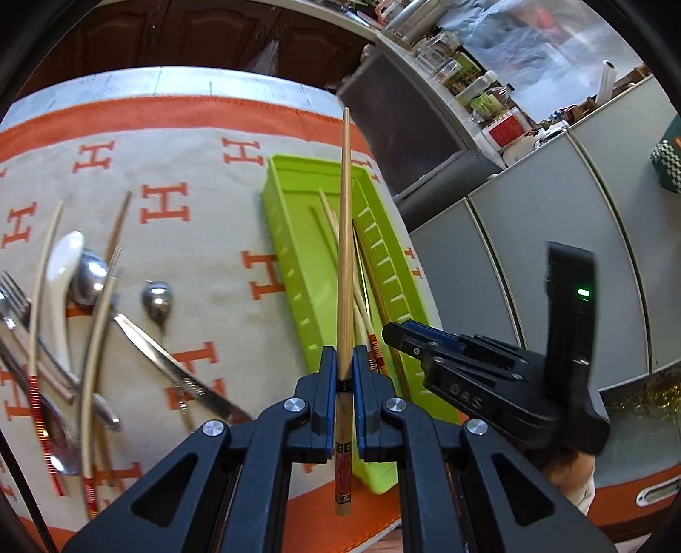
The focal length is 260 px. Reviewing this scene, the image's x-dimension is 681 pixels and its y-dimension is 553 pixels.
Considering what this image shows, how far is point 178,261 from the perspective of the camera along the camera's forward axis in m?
0.18

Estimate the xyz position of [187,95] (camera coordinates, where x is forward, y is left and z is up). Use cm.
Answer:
(23.2, 19.9, 25.6)

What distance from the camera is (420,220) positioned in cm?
76.4

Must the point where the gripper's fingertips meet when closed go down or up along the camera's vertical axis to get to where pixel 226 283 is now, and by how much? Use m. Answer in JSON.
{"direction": "up", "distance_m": 0.038}

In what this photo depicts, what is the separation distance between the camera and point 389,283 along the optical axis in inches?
10.55

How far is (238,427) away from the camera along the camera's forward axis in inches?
2.78

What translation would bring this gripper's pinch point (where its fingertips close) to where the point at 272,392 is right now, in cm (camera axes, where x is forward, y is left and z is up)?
(5.7, 5.1, -4.6)

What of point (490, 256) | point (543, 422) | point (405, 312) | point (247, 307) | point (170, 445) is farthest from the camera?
point (490, 256)

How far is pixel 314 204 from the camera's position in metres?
0.27

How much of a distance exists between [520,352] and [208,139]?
1.169ft

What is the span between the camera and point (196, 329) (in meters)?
0.17

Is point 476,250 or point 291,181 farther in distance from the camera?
point 476,250

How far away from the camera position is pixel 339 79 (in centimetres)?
80.8

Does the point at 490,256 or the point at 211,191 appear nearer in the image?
the point at 211,191

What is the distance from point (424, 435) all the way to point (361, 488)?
7.48 inches

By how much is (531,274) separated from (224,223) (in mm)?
595

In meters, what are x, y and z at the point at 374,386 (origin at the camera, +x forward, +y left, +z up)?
(0.091, -0.013, -0.036)

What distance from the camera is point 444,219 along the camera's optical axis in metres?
0.64

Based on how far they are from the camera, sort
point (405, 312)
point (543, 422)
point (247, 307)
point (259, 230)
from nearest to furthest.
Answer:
point (543, 422) → point (247, 307) → point (259, 230) → point (405, 312)

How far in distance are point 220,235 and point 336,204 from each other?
14.1cm

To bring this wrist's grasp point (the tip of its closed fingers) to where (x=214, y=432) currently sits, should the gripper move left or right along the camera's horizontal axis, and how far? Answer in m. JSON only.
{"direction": "left", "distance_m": 0.036}

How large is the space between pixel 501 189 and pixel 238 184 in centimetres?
56.4

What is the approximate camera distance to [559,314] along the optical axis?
94 millimetres

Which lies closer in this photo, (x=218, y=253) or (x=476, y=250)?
(x=218, y=253)

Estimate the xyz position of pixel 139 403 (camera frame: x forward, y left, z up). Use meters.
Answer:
(0.130, 0.140, -0.081)

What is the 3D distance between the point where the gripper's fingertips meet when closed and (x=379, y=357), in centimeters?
12.5

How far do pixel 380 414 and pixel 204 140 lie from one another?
0.979ft
